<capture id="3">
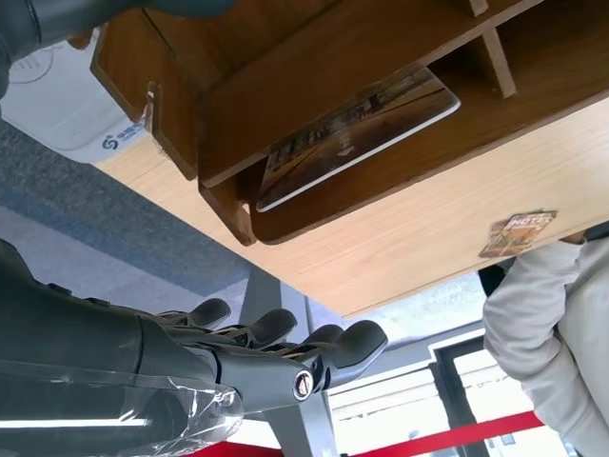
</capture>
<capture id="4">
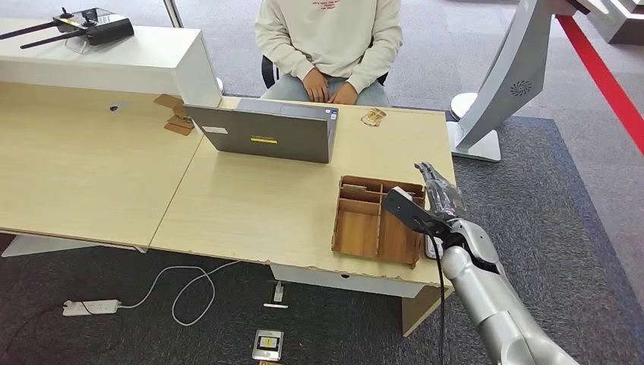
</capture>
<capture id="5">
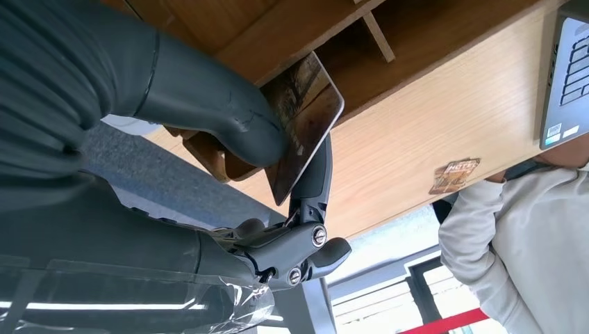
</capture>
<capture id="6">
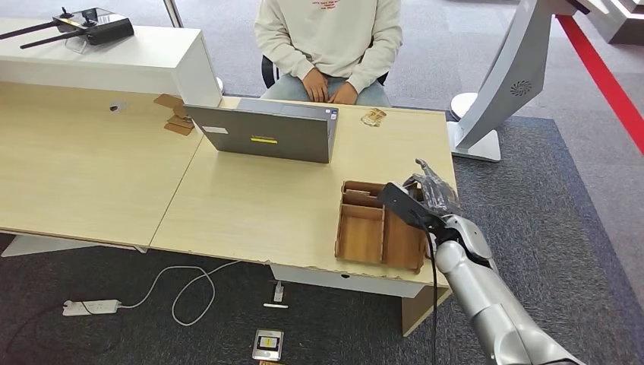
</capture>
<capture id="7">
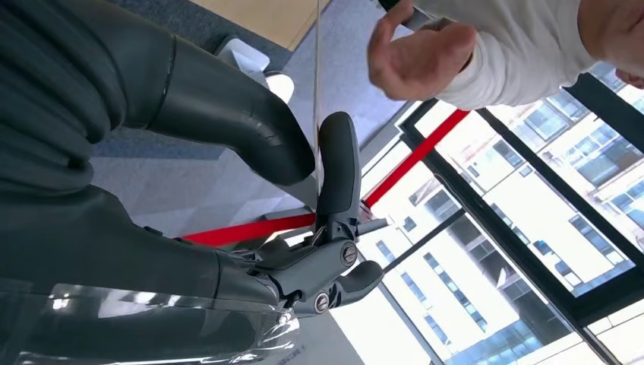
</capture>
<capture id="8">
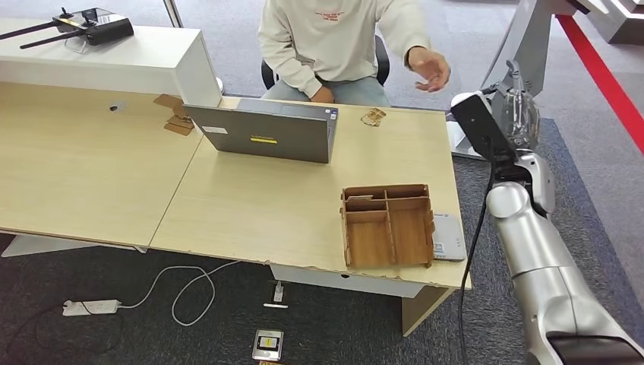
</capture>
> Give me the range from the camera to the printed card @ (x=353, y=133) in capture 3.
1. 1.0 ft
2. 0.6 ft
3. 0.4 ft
3
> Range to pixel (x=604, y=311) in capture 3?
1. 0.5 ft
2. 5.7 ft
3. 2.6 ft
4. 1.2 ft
3
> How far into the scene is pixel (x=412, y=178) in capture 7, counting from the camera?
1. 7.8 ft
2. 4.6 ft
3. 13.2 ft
3
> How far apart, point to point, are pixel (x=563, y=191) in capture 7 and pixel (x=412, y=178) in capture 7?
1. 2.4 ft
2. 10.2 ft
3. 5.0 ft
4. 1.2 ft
3
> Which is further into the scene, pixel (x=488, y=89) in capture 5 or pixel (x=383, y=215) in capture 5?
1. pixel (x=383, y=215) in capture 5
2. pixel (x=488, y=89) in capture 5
1
